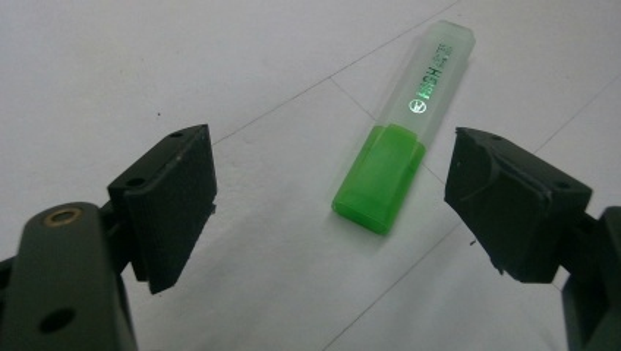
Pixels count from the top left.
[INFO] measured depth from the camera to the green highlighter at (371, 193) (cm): 12.4
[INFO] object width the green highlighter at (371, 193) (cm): 2.5
